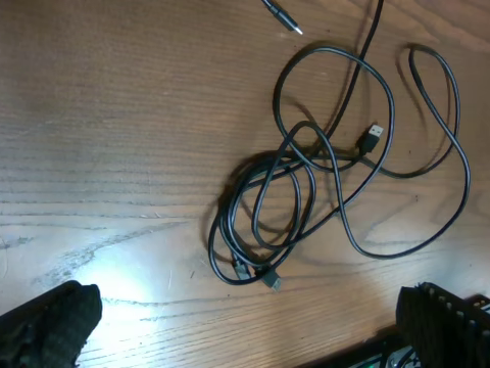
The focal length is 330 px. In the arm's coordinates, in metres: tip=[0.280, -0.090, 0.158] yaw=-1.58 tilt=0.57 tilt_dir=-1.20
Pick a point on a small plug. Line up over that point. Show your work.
Small plug: pixel (369, 138)
Going straight down, the gripper lands at: (127, 178)
Offset right in the image ≈ 0.233 m
Offset up in the image ≈ 0.018 m
Image right, in the arm's axes = (cos(yaw), sin(yaw)) = (cos(-1.58), sin(-1.58)) = (-0.009, -1.000)
Image up, in the arm's axes = (-sin(yaw), cos(yaw)) = (1.000, -0.009)
Move = offset right * image right + offset up * image up = 0.233 * (-0.009, -1.000) + 0.018 * (1.000, -0.009) = (0.016, -0.233) m
Target = tip + move = (0.280, -0.090) + (0.016, -0.233) = (0.296, -0.323) m
Distance to move = sqrt(0.016^2 + (-0.233)^2) = 0.234 m
Lined up to begin with (within 0.02 m)? 0.234 >= 0.02, so no
